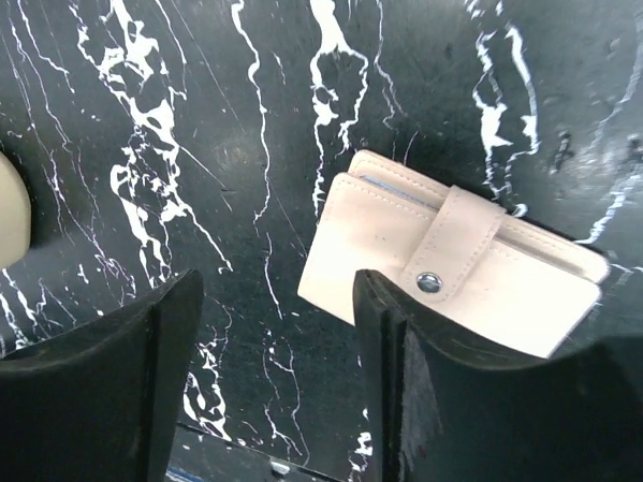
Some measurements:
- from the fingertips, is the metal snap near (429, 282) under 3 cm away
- no
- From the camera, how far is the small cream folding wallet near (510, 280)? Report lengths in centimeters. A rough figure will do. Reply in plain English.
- Maybe 16 cm.
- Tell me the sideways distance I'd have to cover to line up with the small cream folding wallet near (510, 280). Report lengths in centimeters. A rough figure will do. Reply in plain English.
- 9 cm right or so.
